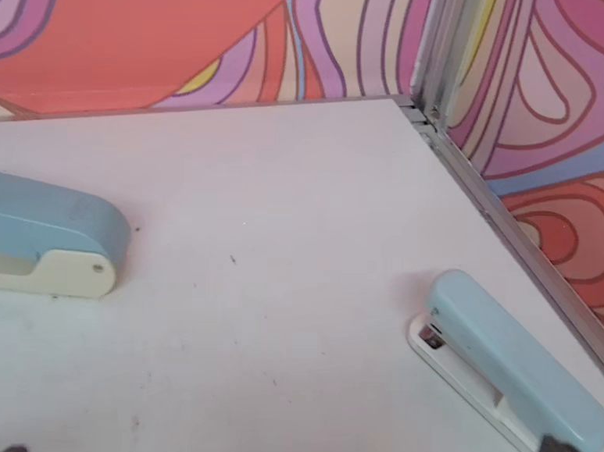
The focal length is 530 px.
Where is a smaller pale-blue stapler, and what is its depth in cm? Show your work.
Pixel: (512, 364)
Endpoints: (476, 409), (540, 343)
Apparent span = √((540 - 476)² + (409 - 343)²) = 92 px
True span ≈ 4.9 cm
Depth = focal length · true span / apparent span = 530 · 4.9 / 92 = 28.2 cm
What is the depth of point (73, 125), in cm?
45.2
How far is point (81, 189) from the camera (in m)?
0.394
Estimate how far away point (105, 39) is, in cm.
47.3
